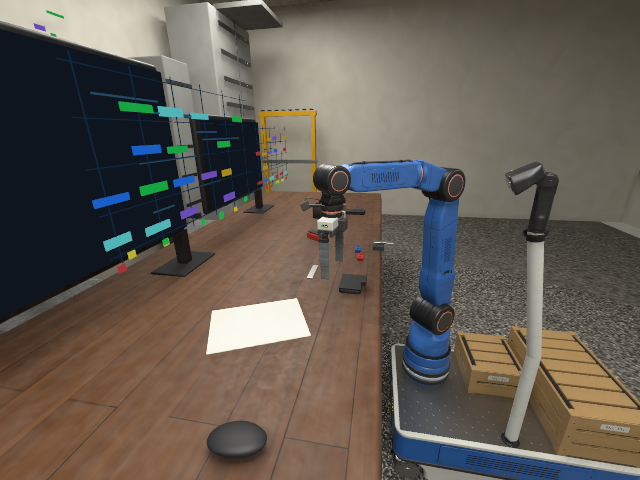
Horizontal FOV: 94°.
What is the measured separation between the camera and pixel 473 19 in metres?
4.093

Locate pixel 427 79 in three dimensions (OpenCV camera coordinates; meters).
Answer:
(1.590, -2.374, 4.429)

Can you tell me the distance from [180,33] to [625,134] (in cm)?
597.6

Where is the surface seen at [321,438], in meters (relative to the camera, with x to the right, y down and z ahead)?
(0.003, 0.426, 0.642)

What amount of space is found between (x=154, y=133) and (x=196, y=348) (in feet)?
2.822

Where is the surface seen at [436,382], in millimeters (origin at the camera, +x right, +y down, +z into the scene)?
(513, 628, 1319)

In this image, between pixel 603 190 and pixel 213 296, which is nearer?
pixel 213 296

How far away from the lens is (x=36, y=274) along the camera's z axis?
0.808m

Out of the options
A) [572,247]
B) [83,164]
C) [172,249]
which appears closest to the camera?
[83,164]

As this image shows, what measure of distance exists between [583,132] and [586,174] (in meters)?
0.619

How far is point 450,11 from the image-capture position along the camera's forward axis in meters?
4.111

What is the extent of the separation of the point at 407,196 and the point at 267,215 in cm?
330.5

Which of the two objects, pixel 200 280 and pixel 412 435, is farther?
pixel 200 280

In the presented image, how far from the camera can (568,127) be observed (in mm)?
4298

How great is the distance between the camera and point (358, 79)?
460.1 centimetres

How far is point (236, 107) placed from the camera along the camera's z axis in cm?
389.1

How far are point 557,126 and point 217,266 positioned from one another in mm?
5162

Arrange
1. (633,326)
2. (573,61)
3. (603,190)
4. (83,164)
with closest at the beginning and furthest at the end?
(83,164)
(633,326)
(573,61)
(603,190)

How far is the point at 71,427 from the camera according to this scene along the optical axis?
67.5cm

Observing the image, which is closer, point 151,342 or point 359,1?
point 151,342

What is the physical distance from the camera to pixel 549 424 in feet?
3.664

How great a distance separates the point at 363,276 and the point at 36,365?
1097 mm

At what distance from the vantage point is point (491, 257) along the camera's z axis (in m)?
3.385
